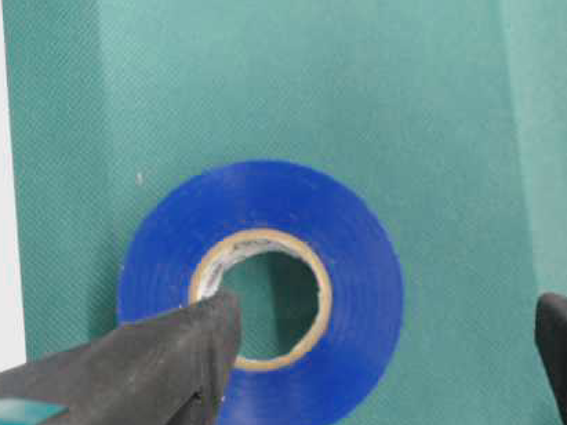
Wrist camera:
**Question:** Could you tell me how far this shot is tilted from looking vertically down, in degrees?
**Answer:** 14

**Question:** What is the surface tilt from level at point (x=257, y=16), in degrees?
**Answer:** 0

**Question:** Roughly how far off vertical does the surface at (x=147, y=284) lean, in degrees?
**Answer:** 89

